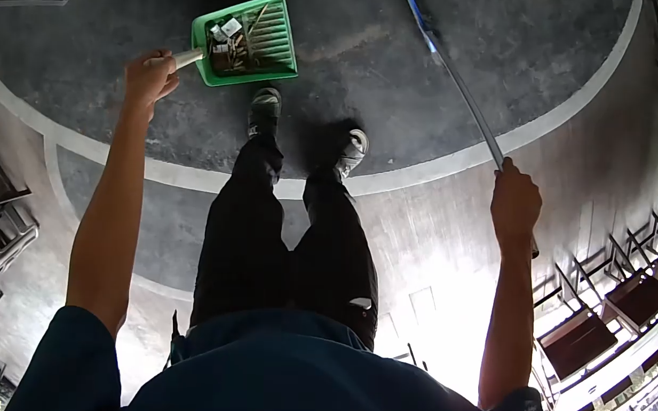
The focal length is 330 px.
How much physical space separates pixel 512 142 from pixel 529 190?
1024 millimetres

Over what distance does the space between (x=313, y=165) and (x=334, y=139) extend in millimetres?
120

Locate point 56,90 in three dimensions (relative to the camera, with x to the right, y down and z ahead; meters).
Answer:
(-1.116, -0.529, 0.973)

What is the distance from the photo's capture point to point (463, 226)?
1.835 meters

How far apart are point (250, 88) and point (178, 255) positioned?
101.0cm

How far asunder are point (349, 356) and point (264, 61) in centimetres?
100.4

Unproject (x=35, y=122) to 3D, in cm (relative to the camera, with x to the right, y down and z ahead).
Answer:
(-135.6, -44.6, 105.9)

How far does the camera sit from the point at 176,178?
1.228 meters

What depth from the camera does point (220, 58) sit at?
1.005 metres

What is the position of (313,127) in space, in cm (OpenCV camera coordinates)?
(-5.2, -28.1, 116.7)

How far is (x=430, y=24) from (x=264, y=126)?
71.4 cm

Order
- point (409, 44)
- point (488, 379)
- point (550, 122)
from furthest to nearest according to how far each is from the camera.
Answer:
1. point (550, 122)
2. point (409, 44)
3. point (488, 379)

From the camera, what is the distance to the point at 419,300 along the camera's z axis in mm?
2081

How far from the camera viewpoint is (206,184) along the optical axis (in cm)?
123.8

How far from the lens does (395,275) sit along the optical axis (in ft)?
6.398

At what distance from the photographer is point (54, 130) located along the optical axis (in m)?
1.097

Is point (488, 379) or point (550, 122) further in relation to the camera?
point (550, 122)

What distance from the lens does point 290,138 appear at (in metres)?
1.150

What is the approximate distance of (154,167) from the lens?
1207mm

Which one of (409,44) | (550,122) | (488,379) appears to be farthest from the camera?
(550,122)

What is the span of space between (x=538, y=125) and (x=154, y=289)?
223.7cm

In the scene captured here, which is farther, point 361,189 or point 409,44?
point 361,189

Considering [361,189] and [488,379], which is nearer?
[488,379]
